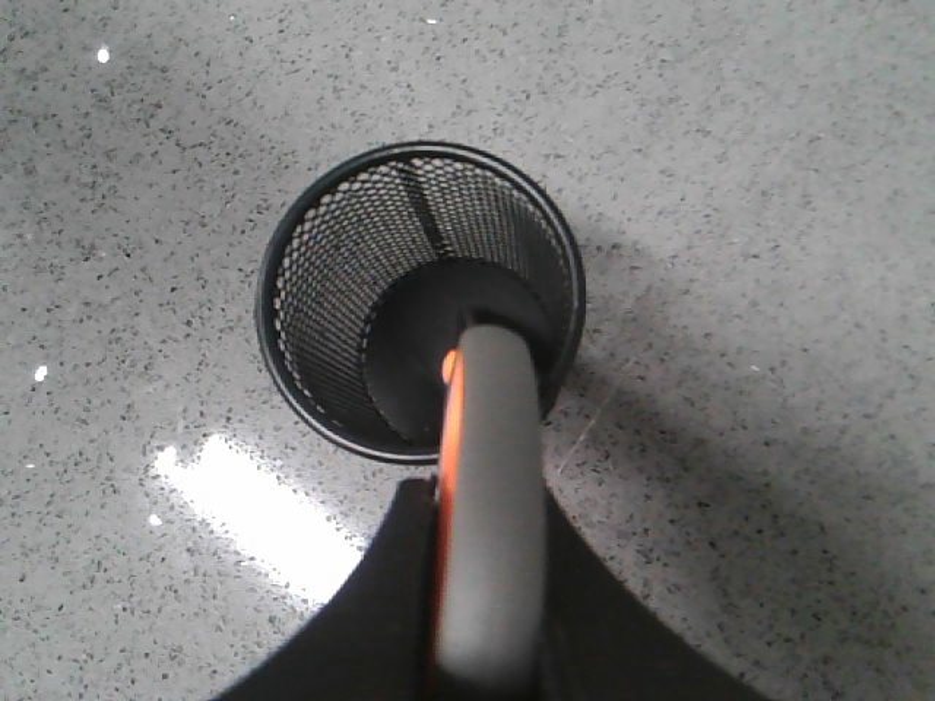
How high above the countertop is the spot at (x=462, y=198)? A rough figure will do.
It's 7 centimetres up.
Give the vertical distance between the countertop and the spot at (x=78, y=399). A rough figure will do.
Its height is 0 centimetres.
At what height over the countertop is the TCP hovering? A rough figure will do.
The drop is 16 centimetres.
